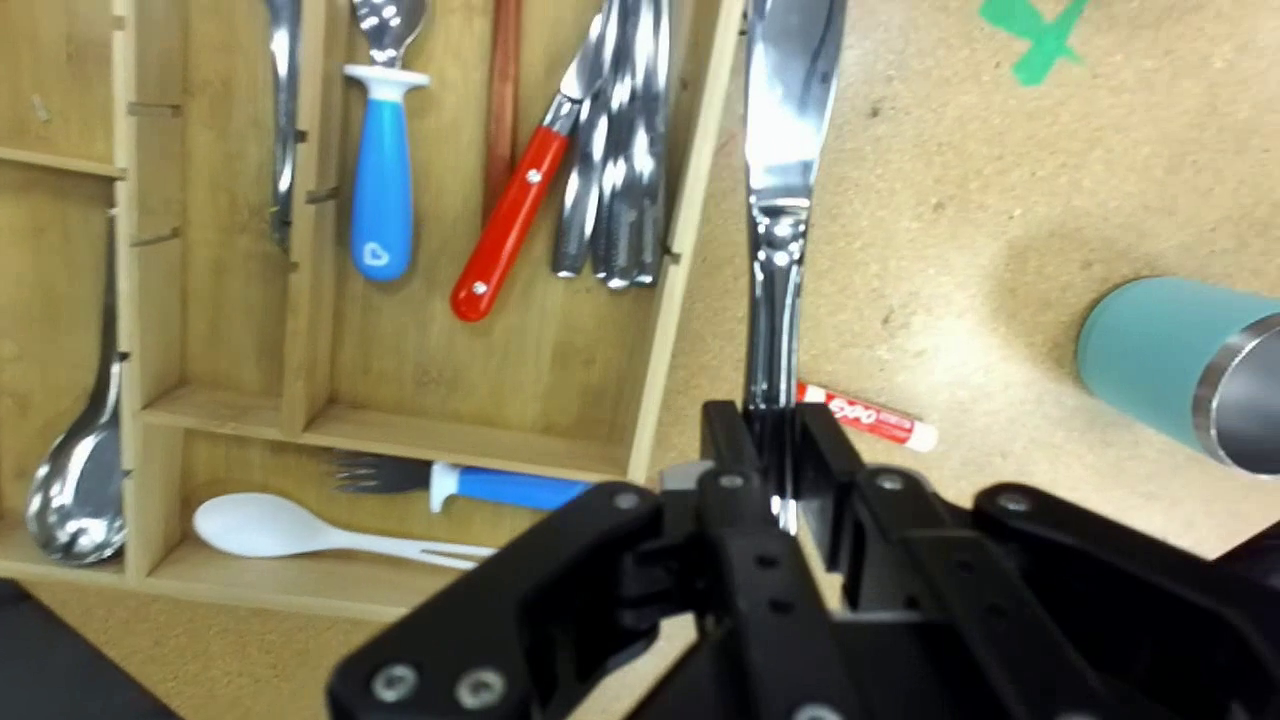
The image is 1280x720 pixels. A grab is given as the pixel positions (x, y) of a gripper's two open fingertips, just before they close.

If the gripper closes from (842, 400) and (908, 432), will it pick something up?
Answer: No

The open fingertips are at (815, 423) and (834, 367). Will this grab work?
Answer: No

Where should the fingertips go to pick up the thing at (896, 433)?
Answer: [[868, 444], [894, 392]]

